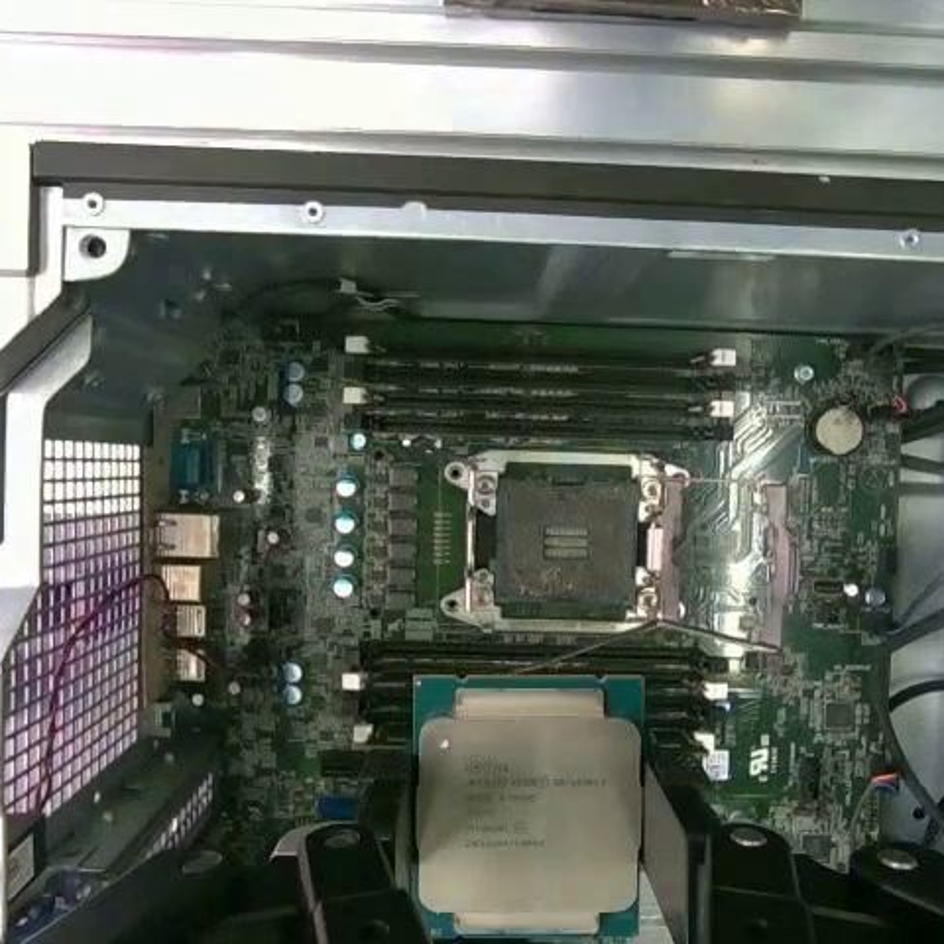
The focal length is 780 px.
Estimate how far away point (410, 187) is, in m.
0.177
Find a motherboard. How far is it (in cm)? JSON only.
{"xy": [415, 500], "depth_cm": 32.8}
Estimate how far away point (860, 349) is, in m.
0.333
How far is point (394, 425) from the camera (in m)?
0.329
